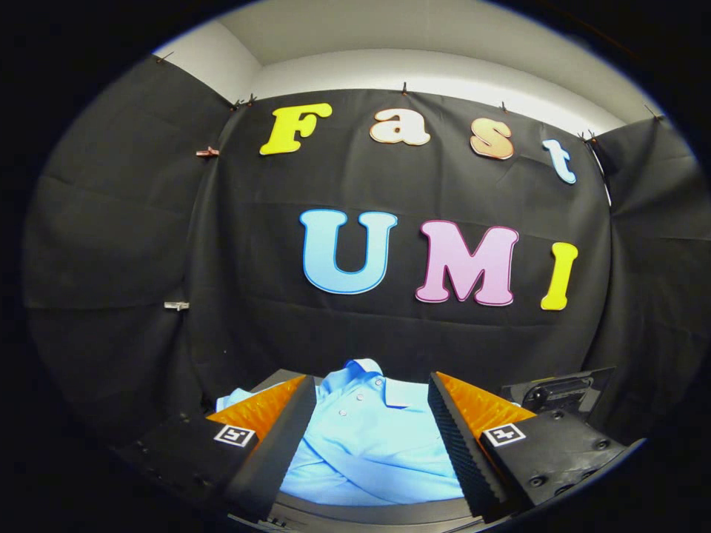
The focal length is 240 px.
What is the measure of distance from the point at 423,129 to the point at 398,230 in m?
0.501

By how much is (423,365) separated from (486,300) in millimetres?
353

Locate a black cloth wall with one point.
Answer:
[369, 326]

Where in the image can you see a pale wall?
(414, 74)

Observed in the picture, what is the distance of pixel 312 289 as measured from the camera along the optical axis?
2.706 ft

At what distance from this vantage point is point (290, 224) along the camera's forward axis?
0.822m

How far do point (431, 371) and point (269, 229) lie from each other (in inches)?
33.31

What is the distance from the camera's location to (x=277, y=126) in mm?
803

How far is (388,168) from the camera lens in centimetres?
78.6

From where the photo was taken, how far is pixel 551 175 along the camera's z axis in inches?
26.64

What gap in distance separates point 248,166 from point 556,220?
1283 mm

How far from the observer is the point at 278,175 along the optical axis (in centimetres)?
81.4

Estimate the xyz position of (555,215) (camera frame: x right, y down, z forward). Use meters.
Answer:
(0.805, -0.248, 0.689)

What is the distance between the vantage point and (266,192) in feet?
2.692

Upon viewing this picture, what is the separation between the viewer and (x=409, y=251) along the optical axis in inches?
31.00

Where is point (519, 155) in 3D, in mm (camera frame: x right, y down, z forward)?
(659, -537, 700)
